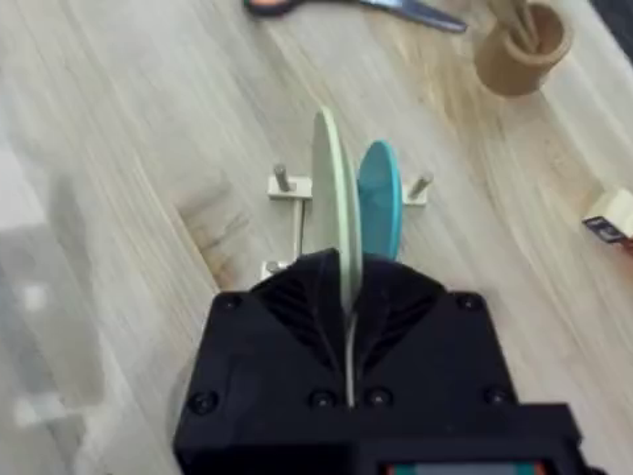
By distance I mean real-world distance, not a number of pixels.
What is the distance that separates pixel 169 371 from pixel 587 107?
1.345ft

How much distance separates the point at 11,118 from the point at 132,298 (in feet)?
0.587

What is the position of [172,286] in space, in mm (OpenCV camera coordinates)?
(-112, 38, 384)

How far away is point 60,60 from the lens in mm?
410

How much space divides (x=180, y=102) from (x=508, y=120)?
27.8 cm

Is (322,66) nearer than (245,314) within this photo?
No

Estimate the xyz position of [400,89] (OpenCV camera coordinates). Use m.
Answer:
(0.072, -0.127, 0.408)

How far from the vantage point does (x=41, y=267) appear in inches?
15.18

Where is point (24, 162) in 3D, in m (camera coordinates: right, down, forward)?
(-0.232, -0.060, 0.397)

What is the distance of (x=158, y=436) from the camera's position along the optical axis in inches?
14.49

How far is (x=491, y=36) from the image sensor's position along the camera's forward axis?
14.80 inches

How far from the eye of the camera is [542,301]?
382mm

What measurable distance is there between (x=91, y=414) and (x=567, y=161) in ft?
1.410

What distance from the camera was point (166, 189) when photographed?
395 mm

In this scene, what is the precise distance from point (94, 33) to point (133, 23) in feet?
0.110

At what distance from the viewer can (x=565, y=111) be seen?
405 millimetres

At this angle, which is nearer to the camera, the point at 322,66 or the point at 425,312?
the point at 425,312

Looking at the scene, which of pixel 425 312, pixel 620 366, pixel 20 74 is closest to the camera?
pixel 425 312

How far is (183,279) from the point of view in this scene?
1.261ft

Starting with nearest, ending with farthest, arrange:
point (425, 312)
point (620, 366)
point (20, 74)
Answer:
point (425, 312) < point (620, 366) < point (20, 74)

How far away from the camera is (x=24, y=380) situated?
374mm

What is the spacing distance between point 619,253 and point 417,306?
1.072 feet
